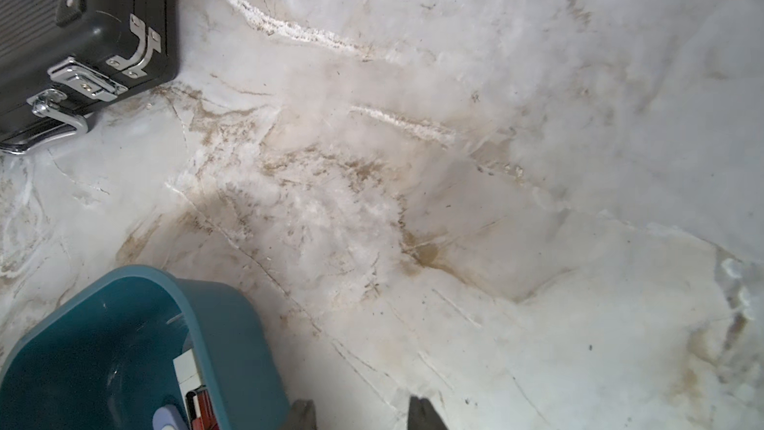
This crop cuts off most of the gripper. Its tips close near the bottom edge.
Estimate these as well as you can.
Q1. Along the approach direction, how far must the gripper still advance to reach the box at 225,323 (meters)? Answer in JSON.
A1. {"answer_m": 0.071}

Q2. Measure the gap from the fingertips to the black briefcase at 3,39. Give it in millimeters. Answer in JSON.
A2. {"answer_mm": 345}

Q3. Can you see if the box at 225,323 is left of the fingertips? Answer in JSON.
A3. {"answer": true}

